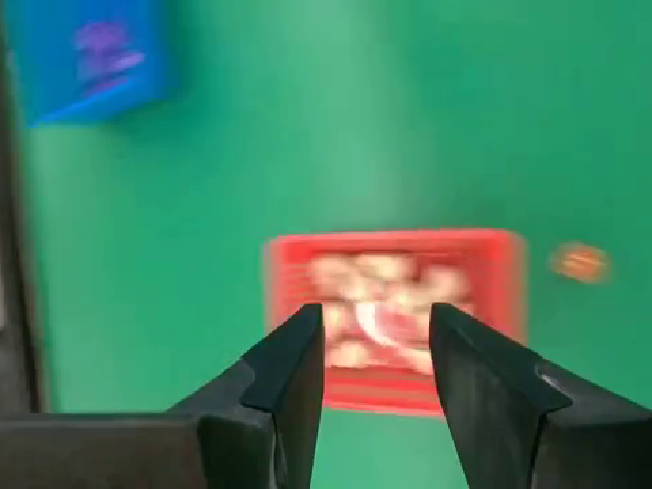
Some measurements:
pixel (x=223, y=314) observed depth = 14.1 inches.
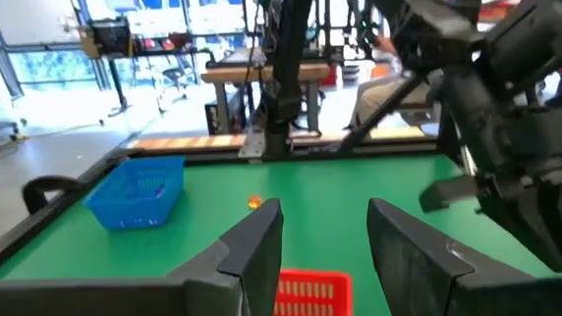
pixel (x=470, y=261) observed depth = 2.4 inches.
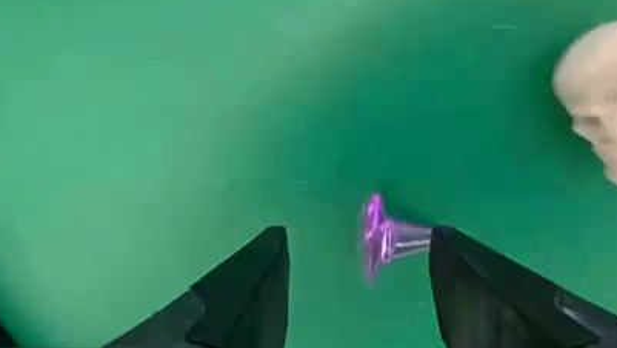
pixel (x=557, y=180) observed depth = 4.2 inches.
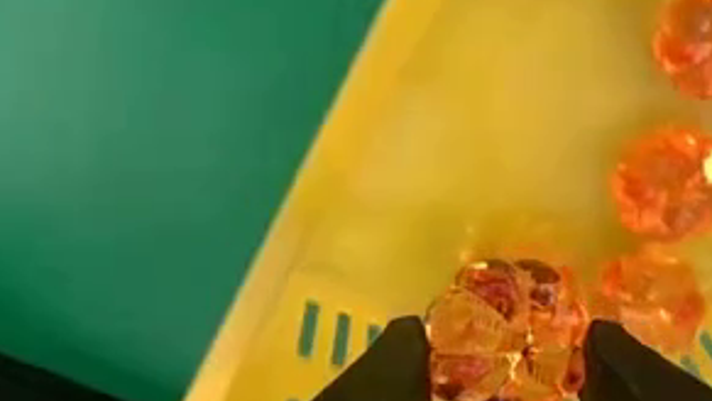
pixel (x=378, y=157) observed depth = 4.9 inches.
